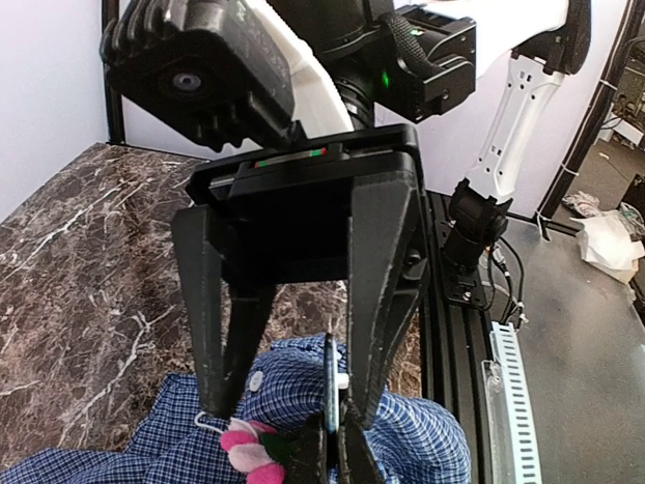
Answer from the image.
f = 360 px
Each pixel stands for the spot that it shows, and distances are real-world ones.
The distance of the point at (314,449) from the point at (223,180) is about 112 millimeters.
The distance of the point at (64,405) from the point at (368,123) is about 386 millimeters.
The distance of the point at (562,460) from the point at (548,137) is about 587 millimeters.
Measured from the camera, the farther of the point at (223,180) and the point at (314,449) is the point at (223,180).
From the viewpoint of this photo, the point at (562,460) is 310 millimeters away.
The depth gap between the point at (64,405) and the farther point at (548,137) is 329 millimeters.
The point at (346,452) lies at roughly 73 millimeters from the camera.
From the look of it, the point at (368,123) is 180 millimeters from the camera.
